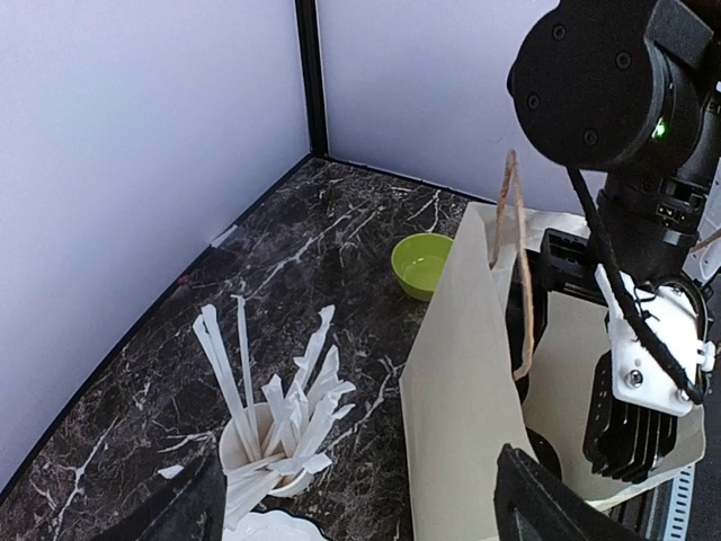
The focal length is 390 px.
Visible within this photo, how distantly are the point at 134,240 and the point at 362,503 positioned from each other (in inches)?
18.80

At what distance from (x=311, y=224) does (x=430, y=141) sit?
0.309 meters

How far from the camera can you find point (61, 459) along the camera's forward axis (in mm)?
391

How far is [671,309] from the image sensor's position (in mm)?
137

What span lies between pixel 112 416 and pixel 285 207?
473mm

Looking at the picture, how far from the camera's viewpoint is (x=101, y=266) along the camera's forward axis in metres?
0.479

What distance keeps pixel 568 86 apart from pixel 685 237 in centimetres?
10.1

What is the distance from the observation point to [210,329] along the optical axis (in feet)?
0.982

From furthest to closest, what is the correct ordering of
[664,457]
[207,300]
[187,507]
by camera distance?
[207,300]
[664,457]
[187,507]

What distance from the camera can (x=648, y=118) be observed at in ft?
0.262

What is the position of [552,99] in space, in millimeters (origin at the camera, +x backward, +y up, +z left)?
(-107, 57, -67)

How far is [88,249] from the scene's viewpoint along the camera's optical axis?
0.450 m

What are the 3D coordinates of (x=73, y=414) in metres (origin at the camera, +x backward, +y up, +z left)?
(-0.439, -0.208, 0.406)

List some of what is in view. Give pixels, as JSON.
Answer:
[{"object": "bag", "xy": [468, 383]}]

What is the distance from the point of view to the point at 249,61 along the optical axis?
60.3 cm

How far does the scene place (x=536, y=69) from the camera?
0.109m

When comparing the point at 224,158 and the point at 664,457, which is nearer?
the point at 664,457

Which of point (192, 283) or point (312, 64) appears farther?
point (312, 64)
